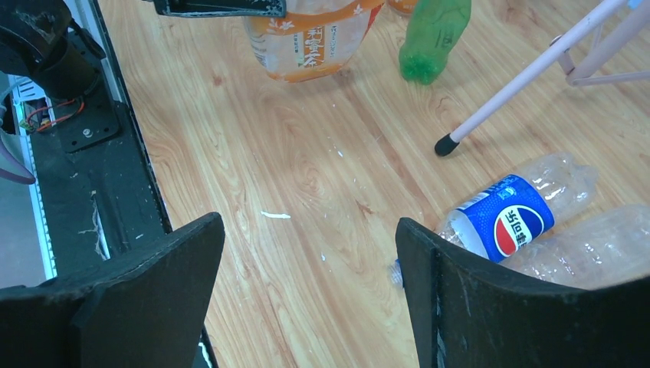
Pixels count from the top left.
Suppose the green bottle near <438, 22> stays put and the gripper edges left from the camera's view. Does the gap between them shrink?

no

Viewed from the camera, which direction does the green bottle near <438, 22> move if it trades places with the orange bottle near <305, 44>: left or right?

left

